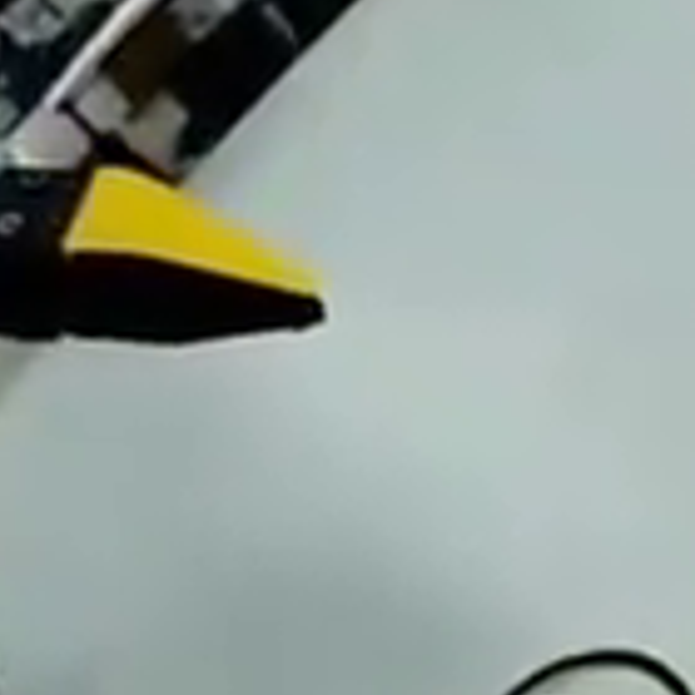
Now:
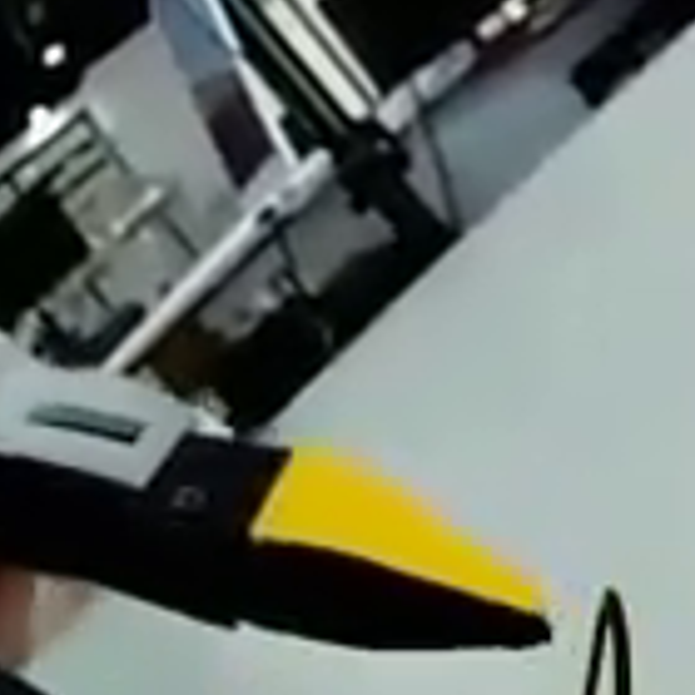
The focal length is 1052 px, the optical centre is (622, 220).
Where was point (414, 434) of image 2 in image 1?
[412, 110]
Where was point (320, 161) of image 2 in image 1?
out of view
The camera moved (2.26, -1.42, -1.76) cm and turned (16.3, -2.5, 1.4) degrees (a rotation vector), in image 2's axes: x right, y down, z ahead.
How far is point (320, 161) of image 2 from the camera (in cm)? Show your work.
Same point in image 1: out of view, so can't triangulate
Depth by eye ≈ 73.7 cm
